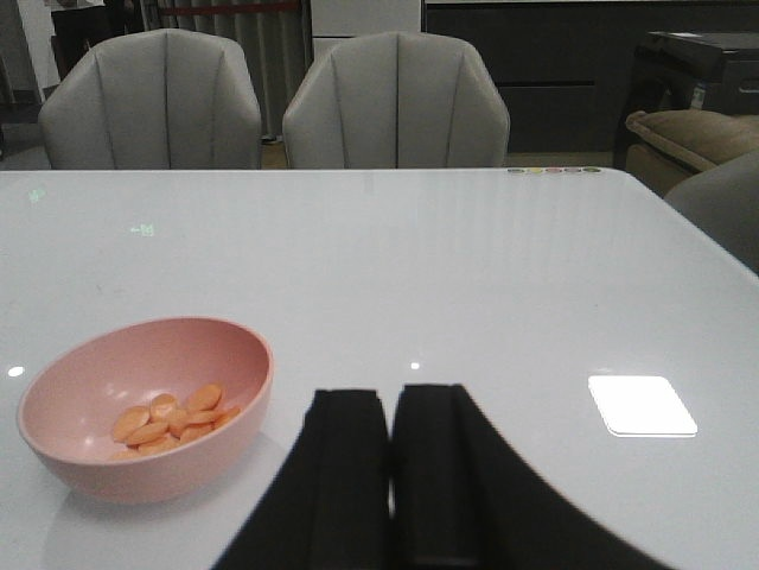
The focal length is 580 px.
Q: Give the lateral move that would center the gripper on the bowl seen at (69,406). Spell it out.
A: seventeen centimetres to the left
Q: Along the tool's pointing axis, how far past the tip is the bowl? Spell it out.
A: eighteen centimetres
